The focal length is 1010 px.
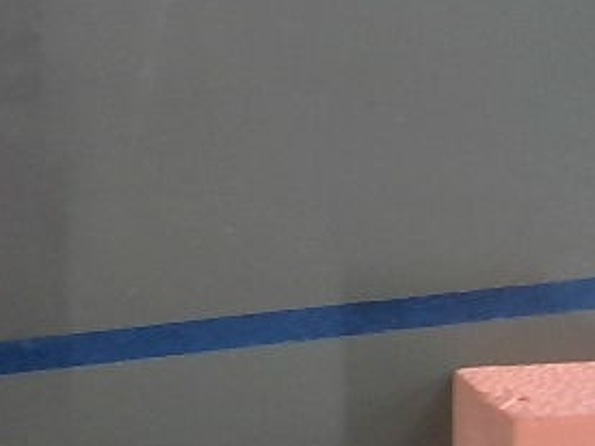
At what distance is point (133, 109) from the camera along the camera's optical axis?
29.9 centimetres

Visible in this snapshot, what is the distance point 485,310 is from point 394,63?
8.1cm

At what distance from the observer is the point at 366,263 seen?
306 millimetres

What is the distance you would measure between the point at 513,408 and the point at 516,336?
0.175 ft

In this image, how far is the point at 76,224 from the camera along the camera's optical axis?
11.74 inches

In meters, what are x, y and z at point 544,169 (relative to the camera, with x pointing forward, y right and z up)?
(0.310, 0.077, 0.016)

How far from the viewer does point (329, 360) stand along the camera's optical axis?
12.06 inches

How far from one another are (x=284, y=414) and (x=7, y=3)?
147 millimetres

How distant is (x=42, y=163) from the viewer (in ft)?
0.973

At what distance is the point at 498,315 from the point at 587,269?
1.24 inches

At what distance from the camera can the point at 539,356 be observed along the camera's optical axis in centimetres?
31.2

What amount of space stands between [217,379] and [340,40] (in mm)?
108

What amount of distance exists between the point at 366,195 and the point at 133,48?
8.3 cm

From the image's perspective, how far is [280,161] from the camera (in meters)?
0.303

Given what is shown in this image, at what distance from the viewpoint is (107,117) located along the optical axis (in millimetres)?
298

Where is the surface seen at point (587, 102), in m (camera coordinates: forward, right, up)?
(0.311, 0.091, 0.038)

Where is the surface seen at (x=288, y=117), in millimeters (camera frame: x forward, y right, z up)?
(302, -3, 32)

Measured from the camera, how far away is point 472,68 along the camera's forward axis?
1.008 feet
